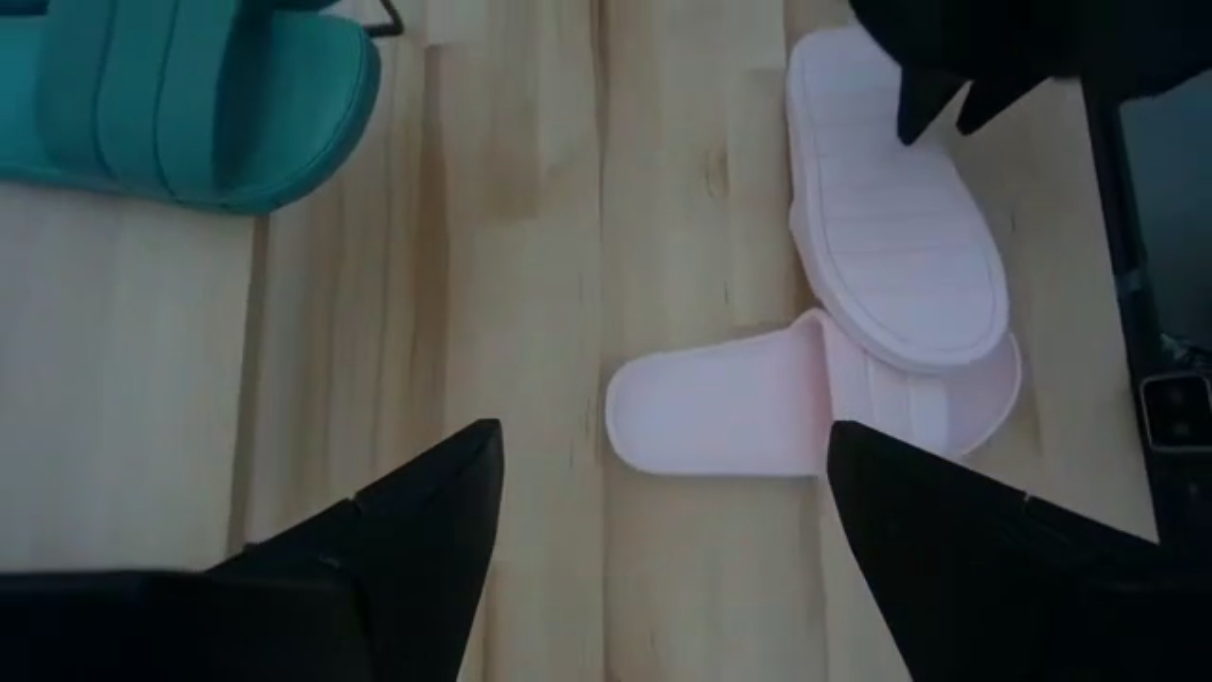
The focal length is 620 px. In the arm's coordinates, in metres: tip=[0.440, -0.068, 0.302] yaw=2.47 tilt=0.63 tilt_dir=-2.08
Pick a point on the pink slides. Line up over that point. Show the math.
Pink slides: pixel (760, 410)
Going straight down, the gripper lands at: (681, 501)
Offset right in the picture: about 0.050 m
Offset up in the picture: about 0.054 m
Picture right, in the arm's axes = (cos(yaw), sin(yaw)) = (cos(2.47), sin(2.47)) = (-0.783, 0.622)
Picture up, in the arm's axes = (-sin(yaw), cos(yaw)) = (-0.622, -0.783)
Move = offset right * picture right + offset up * picture up = 0.050 * (-0.783, 0.622) + 0.054 * (-0.622, -0.783) = (-0.073, -0.011) m
New position = tip + move = (0.440, -0.068) + (-0.073, -0.011) = (0.367, -0.079) m
Distance to move = sqrt((-0.073)^2 + (-0.011)^2) = 0.074 m
Lined up before moving (within 0.02 m)? 0.074 >= 0.02, so no
